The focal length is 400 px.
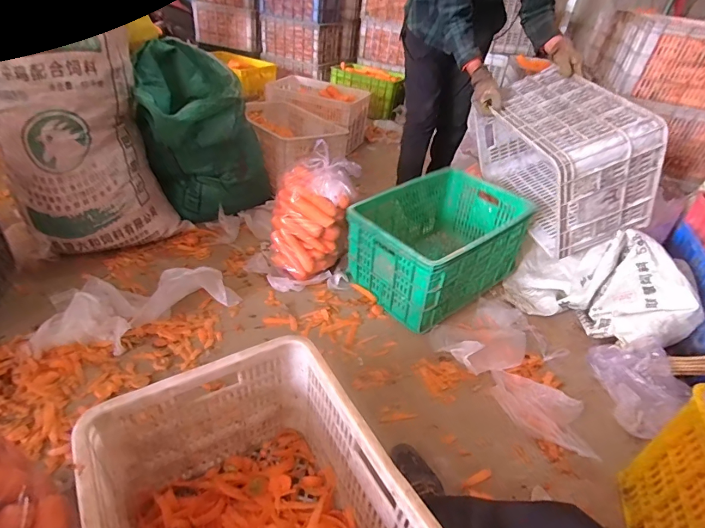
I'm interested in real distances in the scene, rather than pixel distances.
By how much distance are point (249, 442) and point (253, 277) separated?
21.23 inches

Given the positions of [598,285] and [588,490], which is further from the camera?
[598,285]

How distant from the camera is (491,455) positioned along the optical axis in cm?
86.8

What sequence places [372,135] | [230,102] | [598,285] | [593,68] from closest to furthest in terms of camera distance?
[598,285]
[230,102]
[593,68]
[372,135]

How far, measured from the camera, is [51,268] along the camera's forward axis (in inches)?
44.07

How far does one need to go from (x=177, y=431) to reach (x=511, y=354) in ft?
2.597

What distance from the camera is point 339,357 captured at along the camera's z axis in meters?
1.018

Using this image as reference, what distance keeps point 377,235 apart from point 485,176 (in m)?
0.622

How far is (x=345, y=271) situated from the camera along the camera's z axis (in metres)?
1.289

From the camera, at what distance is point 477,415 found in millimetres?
930

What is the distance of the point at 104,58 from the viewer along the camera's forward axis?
1.047 m

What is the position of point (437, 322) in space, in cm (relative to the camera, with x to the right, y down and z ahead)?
(24.4, 16.8, 115.2)

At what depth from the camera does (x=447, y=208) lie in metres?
1.451

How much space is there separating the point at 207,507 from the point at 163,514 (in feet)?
0.228

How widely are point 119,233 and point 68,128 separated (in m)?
0.307

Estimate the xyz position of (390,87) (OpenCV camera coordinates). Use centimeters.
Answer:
(23.8, -110.7, 252.9)

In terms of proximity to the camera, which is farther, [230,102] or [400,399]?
[230,102]

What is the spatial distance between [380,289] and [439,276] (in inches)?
8.65

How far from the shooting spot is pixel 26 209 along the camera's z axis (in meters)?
1.098

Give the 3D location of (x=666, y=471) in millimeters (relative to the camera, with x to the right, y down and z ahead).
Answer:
(564, 372, 723)

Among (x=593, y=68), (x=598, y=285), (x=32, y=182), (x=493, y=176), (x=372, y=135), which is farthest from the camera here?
(x=372, y=135)

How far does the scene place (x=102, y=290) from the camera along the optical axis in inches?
39.41

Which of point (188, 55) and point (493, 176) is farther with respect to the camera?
point (493, 176)
